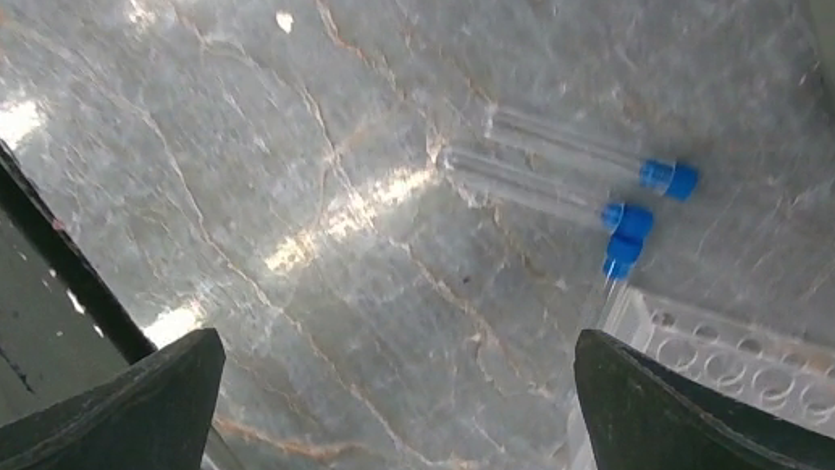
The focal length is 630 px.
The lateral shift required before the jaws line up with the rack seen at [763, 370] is 156 mm right.
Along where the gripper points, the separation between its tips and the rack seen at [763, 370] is 55 mm.
